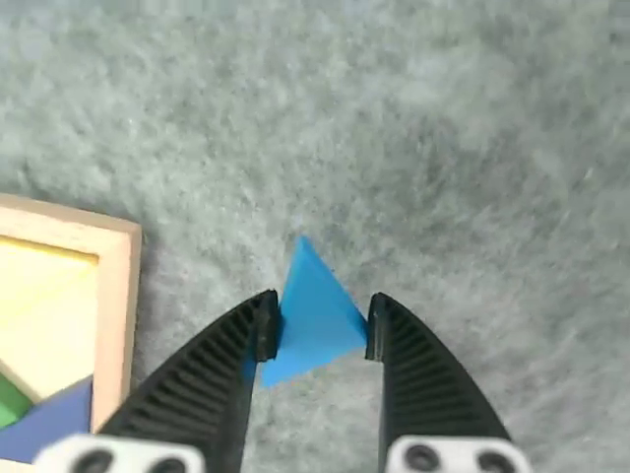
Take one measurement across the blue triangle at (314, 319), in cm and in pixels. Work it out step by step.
Physical size ≈ 2.5 cm
Edges: (279, 310), (366, 334)
Size in pixels = √((366 − 279)² + (334 − 310)²) = 90 px
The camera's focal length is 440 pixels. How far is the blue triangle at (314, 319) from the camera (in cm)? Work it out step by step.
Distance from the camera = focal length × physical size / size in pixels = 440 × 2.5 / 90 = 12.2 cm
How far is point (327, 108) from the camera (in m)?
0.130
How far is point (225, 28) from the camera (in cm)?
12.1
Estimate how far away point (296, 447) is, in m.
0.187
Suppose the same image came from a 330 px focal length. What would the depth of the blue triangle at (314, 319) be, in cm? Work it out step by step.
Distance from the camera = focal length × physical size / size in pixels = 330 × 2.5 / 90 = 9.2 cm
